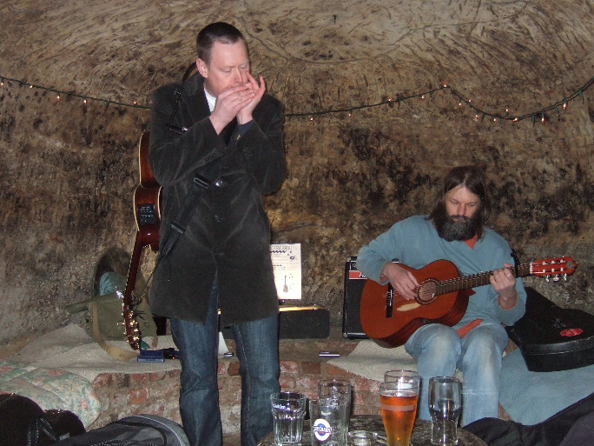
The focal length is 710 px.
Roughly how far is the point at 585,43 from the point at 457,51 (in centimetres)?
92

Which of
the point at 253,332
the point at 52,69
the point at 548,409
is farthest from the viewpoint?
the point at 52,69

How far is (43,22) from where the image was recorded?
144 inches

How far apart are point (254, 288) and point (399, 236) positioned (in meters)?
1.31

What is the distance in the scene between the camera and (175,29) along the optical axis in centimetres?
419

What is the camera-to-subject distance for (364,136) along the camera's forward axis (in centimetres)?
520

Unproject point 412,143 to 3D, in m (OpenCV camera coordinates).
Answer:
(0.83, -0.57, 5.08)

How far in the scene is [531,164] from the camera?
4714 millimetres

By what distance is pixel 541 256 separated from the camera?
475cm

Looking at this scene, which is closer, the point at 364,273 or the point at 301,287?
the point at 364,273

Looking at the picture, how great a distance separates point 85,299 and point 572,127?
3159 mm

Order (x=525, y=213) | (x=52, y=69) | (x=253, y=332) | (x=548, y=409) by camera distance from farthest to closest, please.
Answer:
1. (x=525, y=213)
2. (x=52, y=69)
3. (x=548, y=409)
4. (x=253, y=332)

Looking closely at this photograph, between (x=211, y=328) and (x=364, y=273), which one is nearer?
(x=211, y=328)

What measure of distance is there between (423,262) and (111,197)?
2.33 meters

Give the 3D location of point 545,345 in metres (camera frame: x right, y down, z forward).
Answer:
(1.11, 0.55, 3.19)

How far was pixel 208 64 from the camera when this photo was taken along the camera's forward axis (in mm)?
2319

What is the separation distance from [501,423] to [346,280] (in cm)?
240

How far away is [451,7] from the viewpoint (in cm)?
395

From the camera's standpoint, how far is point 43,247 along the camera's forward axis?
4293 mm

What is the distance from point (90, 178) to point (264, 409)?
2753 millimetres

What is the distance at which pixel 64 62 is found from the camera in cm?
408

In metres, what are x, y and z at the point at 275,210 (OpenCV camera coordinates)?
(-0.16, -0.09, 5.26)
